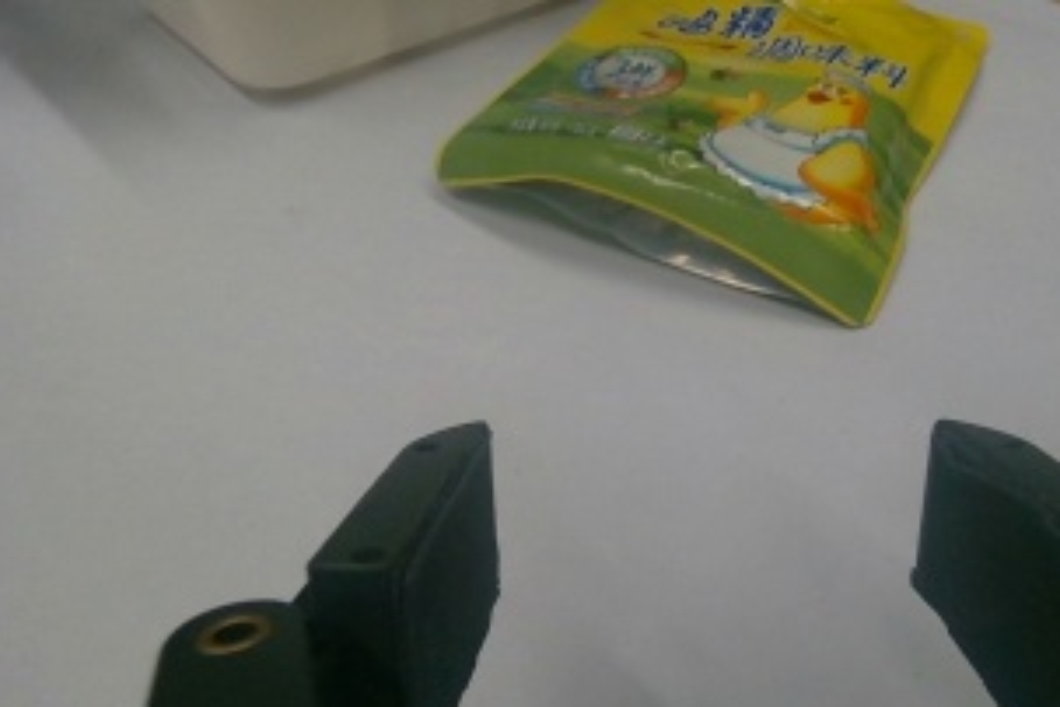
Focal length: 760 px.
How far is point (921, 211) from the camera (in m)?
0.247
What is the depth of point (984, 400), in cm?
19.6
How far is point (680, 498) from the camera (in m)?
0.176
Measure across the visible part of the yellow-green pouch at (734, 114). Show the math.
Actual size ≈ 14.1 cm
Edges: (553, 53), (921, 178)
Size in pixels = sqrt((921 - 553)^2 + (178 - 53)^2) = 389 px
